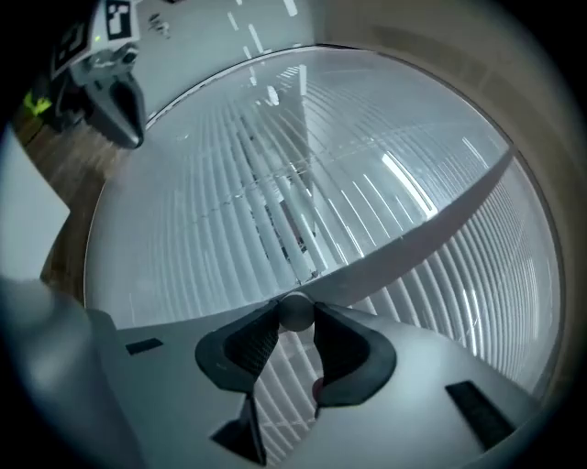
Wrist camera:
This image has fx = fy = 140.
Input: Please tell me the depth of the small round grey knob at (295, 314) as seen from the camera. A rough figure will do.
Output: The small round grey knob at (295, 314) is at a depth of 4 in.
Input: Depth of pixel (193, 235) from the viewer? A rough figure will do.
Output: The distance between the lens and pixel (193, 235) is 7 in.
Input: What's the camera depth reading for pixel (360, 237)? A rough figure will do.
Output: Measured from the camera, pixel (360, 237) is 5 in away.
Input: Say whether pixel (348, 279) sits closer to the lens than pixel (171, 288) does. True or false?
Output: true
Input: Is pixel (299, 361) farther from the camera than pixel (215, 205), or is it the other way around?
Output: Depth comparison of pixel (299, 361) and pixel (215, 205): the farther is pixel (215, 205).
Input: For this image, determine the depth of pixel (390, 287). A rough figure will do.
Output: From the look of it, pixel (390, 287) is 5 in from the camera.
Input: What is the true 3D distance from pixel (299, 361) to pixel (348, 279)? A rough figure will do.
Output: The distance from pixel (299, 361) to pixel (348, 279) is 4 in.
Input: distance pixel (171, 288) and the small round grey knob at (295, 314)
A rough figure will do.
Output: The actual distance between pixel (171, 288) and the small round grey knob at (295, 314) is close to 8 in.
